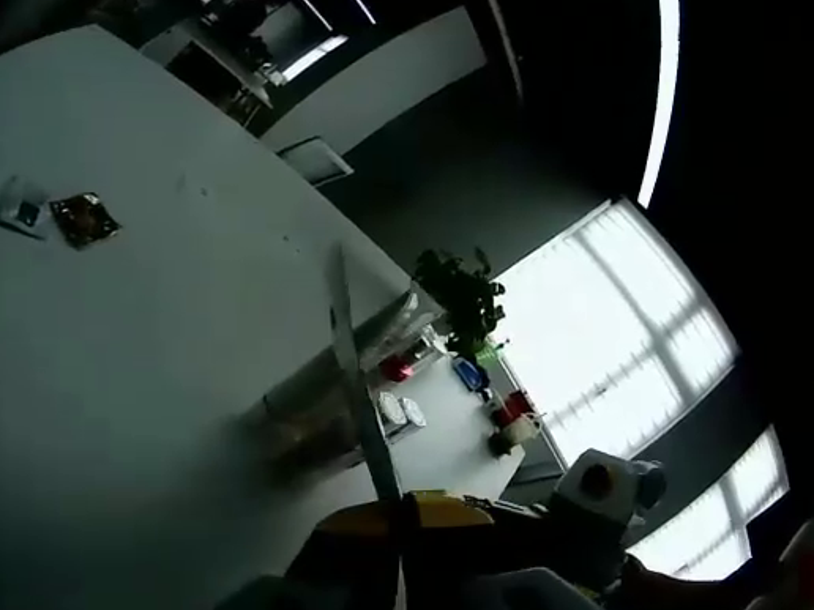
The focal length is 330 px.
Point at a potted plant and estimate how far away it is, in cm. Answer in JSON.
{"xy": [467, 292], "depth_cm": 104.7}
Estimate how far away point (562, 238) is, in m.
2.408
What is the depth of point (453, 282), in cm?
105.8
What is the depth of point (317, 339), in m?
0.480
